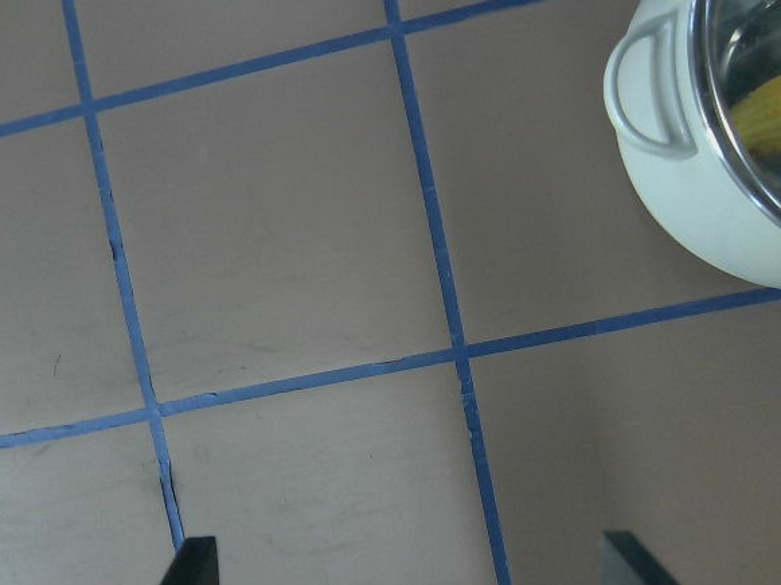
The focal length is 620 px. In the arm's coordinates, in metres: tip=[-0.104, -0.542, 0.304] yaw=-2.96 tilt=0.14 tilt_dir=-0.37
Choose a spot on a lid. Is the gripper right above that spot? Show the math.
Lid: pixel (734, 47)
Where the gripper would land: (420, 389)
Offset right in the image ≈ 0.201 m
Offset up in the image ≈ 0.223 m
Image right, in the arm's axes = (cos(yaw), sin(yaw)) = (cos(-2.96), sin(-2.96)) = (-0.984, -0.181)
Image up, in the arm's axes = (-sin(yaw), cos(yaw)) = (0.181, -0.984)
Move = offset right · image right + offset up · image up = 0.201 · (-0.984, -0.181) + 0.223 · (0.181, -0.984) = (-0.157, -0.256) m
New position = tip + move = (-0.104, -0.542) + (-0.157, -0.256) = (-0.261, -0.798) m
Length of the move = √((-0.157)² + (-0.256)²) = 0.300 m
Lined up (within 0.02 m)? 0.300 ≥ 0.02, so no
